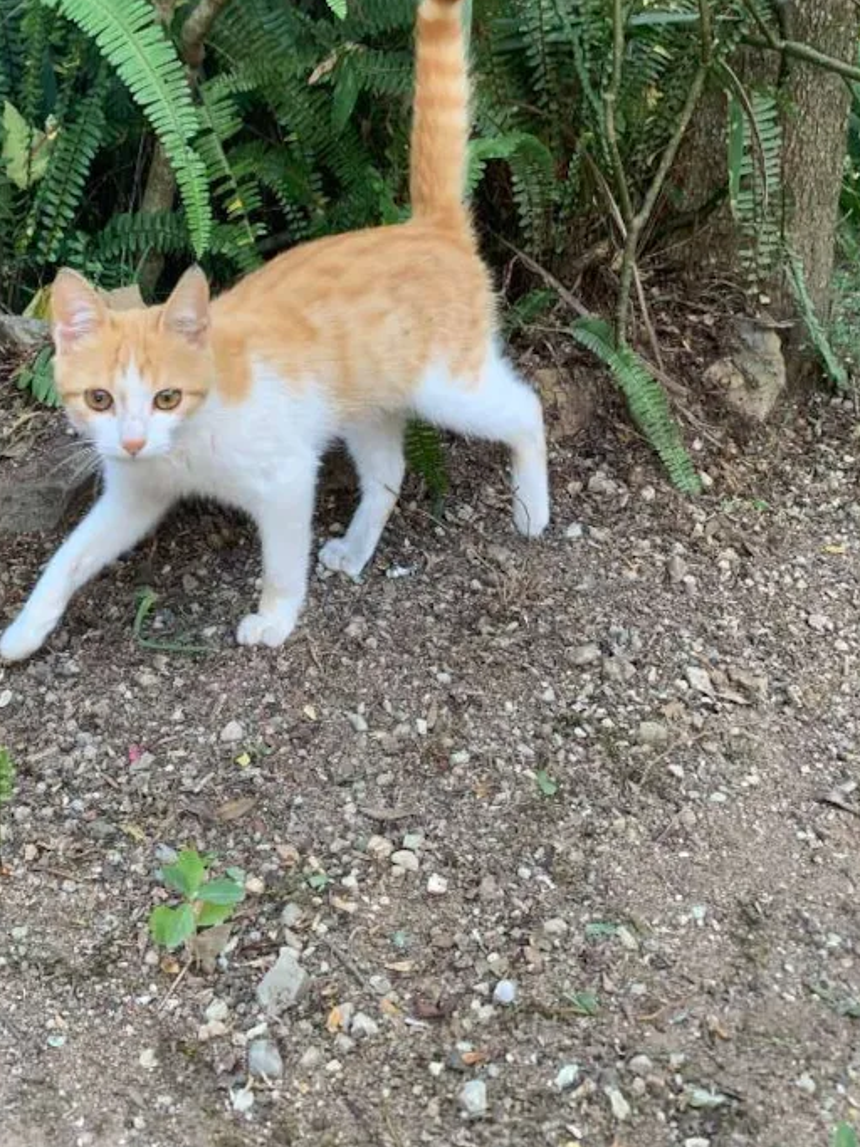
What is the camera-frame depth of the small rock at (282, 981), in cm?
61.6
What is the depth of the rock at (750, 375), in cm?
101.8
